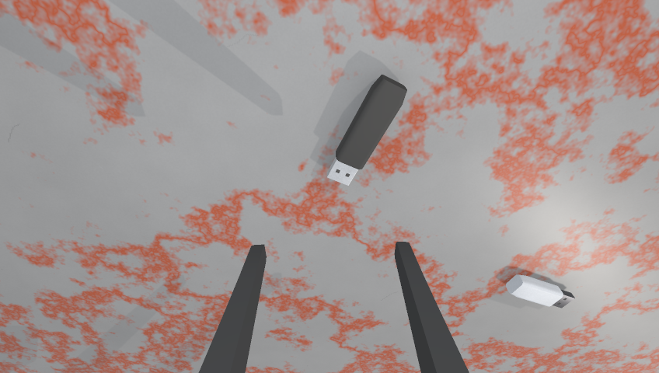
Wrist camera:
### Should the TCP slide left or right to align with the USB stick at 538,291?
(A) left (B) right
B

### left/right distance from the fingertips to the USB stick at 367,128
0.016 metres right

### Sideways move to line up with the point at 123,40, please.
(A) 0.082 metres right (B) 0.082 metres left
B

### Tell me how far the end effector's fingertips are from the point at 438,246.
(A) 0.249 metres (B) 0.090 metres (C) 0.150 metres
B

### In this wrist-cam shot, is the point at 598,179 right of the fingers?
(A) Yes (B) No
A

